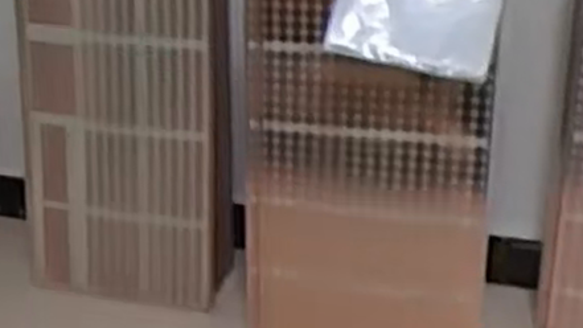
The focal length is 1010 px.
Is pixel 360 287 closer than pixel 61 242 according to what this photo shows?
Yes

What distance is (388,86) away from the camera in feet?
4.63

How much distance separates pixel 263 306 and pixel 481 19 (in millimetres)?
531

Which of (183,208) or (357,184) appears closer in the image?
(357,184)

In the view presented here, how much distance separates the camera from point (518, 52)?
1.72 meters

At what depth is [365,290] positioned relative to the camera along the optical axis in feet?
4.83

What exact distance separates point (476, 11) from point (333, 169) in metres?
0.31

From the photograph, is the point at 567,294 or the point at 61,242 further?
the point at 61,242

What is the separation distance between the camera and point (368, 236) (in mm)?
1462

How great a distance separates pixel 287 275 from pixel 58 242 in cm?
41.7

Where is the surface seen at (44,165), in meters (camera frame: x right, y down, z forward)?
(-0.410, 0.003, 1.646)

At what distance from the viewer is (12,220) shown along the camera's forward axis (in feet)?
6.00

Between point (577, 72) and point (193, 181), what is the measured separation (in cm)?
59.7

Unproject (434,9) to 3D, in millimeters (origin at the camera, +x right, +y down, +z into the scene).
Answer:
(181, -196, 1294)

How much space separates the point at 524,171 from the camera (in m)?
1.70

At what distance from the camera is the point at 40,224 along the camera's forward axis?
1654 mm

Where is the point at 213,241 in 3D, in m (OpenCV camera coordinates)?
(-0.126, 0.125, 1.615)

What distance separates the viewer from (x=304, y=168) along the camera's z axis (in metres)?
1.46

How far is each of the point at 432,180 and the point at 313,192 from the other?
0.17 metres

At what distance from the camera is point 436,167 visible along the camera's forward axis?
1.43 m

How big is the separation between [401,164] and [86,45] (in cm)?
53.4
